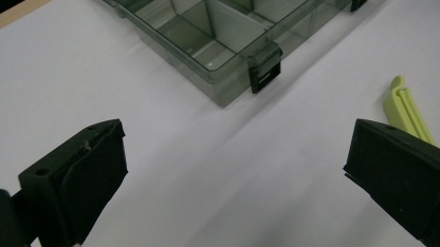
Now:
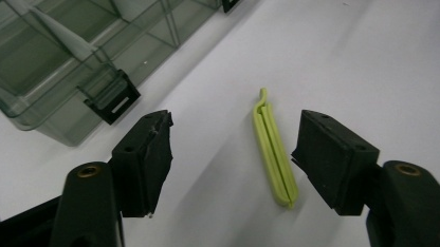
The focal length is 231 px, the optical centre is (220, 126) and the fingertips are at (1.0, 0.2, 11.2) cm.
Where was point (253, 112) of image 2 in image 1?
[391, 94]
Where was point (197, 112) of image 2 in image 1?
[329, 92]
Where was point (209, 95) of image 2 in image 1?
[340, 79]
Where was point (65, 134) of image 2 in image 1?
[216, 95]
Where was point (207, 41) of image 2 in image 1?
[334, 35]
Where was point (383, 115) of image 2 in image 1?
out of view
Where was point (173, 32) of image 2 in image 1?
[311, 24]
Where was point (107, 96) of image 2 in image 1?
[266, 67]
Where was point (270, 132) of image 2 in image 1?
[411, 113]
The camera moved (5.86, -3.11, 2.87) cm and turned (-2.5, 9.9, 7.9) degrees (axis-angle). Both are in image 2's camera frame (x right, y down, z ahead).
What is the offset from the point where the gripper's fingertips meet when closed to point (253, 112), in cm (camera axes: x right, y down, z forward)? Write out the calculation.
Same point in image 1: (391, 94)
Lens distortion: small
Without the rotation = (391, 94) rotated by (2.5, -9.9, -7.9) degrees = (331, 69)
Disparity in x = 331 - 253 = 78 px
Pixels from centre = 331 - 220 = 111 px
Depth = (focal length · move right - pixels from centre · move ahead) / disparity = (231 · 5.86 - 111 · 2.87) / 78 = (1353.66 - 318.57) / 78 = 1035.09 / 78 = 13.3 cm
Right of the camera = (x - centre x) · depth / focal length = (253 - 220) · 13.3 / 231 = 1.9 cm
Down from the camera = (y - centre y) · depth / focal length = (112 - 126) · 13.3 / 231 = -0.8 cm
Offset = (right, down, depth) - fingertips = (1.9, -0.8, 13.3) - (1.0, 0.2, 11.2) = (0.9, -1.0, 2.1) cm
Would closing now pinch that exact spot? no
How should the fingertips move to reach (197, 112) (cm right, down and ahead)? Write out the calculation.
Same point in image 1: (329, 92)
Lens distortion: small
Without the rotation = (329, 92) rotated by (2.5, -9.9, -7.9) degrees = (278, 73)
Disparity in x = 278 - 197 = 81 px
Pixels from centre = 278 - 220 = 58 px
Depth = (focal length · move right - pixels from centre · move ahead) / disparity = (231 · 5.86 - 58 · 2.87) / 81 = (1353.66 - 166.46) / 81 = 1187.2 / 81 = 14.7 cm
Right of the camera = (x - centre x) · depth / focal length = (197 - 220) · 14.7 / 231 = -1.5 cm
Down from the camera = (y - centre y) · depth / focal length = (112 - 126) · 14.7 / 231 = -0.9 cm
Offset = (right, down, depth) - fingertips = (-1.5, -0.9, 14.7) - (1.0, 0.2, 11.2) = (-2.5, -1.1, 3.5) cm
Would closing now pinch that exact spot? no
